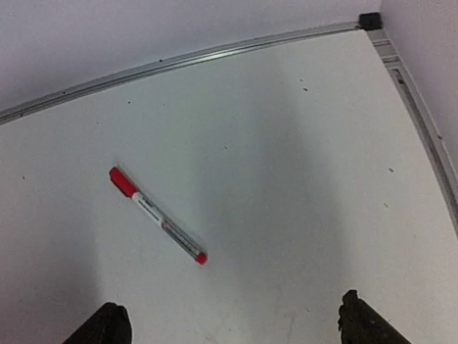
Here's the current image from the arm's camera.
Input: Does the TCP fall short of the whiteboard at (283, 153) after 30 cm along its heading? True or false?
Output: False
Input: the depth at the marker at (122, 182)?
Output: Measured from the camera, the marker at (122, 182) is 34.3 cm away.
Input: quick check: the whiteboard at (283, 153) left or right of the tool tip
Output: Compared with the jaws, the whiteboard at (283, 153) is off to the right.
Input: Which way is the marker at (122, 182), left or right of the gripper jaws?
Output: Relative to the gripper, the marker at (122, 182) is on the left.
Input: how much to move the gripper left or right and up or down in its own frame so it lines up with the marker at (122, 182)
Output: In the gripper's frame, pointing the fingers straight at the marker at (122, 182) calls for a shift of 11.7 cm to the left and 9.6 cm down.
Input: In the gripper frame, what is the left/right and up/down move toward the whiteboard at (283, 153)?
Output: The alignment correction needed for the whiteboard at (283, 153) in the gripper's frame is 5.0 cm to the right and 6.7 cm down.
